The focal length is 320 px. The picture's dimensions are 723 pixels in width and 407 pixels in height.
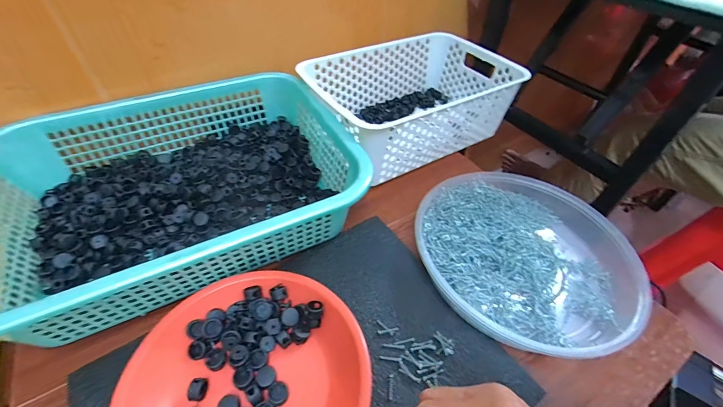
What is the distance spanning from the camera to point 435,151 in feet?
1.583

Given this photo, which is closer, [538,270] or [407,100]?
[538,270]

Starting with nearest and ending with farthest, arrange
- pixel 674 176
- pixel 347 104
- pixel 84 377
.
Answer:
pixel 84 377 → pixel 347 104 → pixel 674 176

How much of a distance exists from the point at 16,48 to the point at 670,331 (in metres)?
0.761

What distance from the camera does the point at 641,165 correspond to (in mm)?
511

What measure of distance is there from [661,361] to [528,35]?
57.7 cm

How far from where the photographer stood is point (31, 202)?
391 millimetres

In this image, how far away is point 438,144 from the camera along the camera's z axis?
470 millimetres

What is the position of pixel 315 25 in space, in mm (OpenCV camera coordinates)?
(-70, -271, 494)

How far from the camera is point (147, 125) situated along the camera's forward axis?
447 millimetres

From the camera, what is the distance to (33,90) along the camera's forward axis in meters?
0.387

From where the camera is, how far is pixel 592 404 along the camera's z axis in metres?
0.302

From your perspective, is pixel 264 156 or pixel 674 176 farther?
pixel 674 176

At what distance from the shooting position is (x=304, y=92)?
45.1 cm

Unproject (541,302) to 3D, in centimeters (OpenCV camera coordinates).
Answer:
(18.8, 10.3, 33.8)

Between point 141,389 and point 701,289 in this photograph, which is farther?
point 701,289

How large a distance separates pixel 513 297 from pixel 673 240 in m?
0.593

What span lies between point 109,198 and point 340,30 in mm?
412

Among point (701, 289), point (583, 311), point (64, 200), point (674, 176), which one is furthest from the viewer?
point (701, 289)

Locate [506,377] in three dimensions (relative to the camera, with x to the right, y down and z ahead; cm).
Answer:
(13.0, 15.6, 29.2)

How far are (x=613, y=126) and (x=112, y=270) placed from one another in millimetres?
908

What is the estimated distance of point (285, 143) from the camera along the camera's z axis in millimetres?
468

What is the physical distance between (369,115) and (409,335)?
15.27 inches
